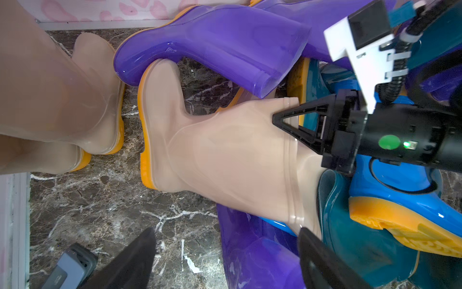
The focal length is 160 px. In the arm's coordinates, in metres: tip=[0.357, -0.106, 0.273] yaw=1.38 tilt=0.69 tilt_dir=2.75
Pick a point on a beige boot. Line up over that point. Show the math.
Beige boot: pixel (225, 150)
Where the gripper would land: (207, 194)
Error right in the image ≈ 0.022 m
Error up in the image ≈ 0.072 m
Image right, in the arm's axes = (cos(yaw), sin(yaw)) = (cos(1.38), sin(1.38)) = (0.190, 0.982)
Image up, in the arm's axes = (-sin(yaw), cos(yaw)) = (-0.982, 0.190)
Move = error right * image right + error up * image up = 0.022 * (0.190, 0.982) + 0.072 * (-0.982, 0.190) = (-0.067, 0.035) m
New position = tip + move = (0.357, -0.106) + (-0.067, 0.035) = (0.290, -0.071) m
Length of the move = sqrt((-0.067)^2 + 0.035^2) = 0.076 m
Already lined up (within 0.02 m)? 0.076 >= 0.02, so no
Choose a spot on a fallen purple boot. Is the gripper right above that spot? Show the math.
Fallen purple boot: pixel (212, 42)
Where the gripper would land: (207, 194)
Error right in the image ≈ 0.002 m
Error up in the image ≈ 0.270 m
Image right, in the arm's axes = (cos(yaw), sin(yaw)) = (cos(1.38), sin(1.38)) = (0.190, 0.982)
Image up, in the arm's axes = (-sin(yaw), cos(yaw)) = (-0.982, 0.190)
Move = error right * image right + error up * image up = 0.002 * (0.190, 0.982) + 0.270 * (-0.982, 0.190) = (-0.265, 0.053) m
New position = tip + move = (0.357, -0.106) + (-0.265, 0.053) = (0.092, -0.053) m
Length of the move = sqrt((-0.265)^2 + 0.053^2) = 0.270 m
Lined up (within 0.02 m)? 0.270 >= 0.02, so no
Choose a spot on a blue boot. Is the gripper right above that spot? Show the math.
Blue boot: pixel (390, 182)
Where the gripper would land: (207, 194)
Error right in the image ≈ 0.269 m
Error up in the image ≈ 0.024 m
Image right, in the arm's axes = (cos(yaw), sin(yaw)) = (cos(1.38), sin(1.38)) = (0.190, 0.982)
Image up, in the arm's axes = (-sin(yaw), cos(yaw)) = (-0.982, 0.190)
Move = error right * image right + error up * image up = 0.269 * (0.190, 0.982) + 0.024 * (-0.982, 0.190) = (0.028, 0.269) m
New position = tip + move = (0.357, -0.106) + (0.028, 0.269) = (0.385, 0.163) m
Length of the move = sqrt(0.028^2 + 0.269^2) = 0.270 m
Lined up (within 0.02 m)? 0.270 >= 0.02, so no
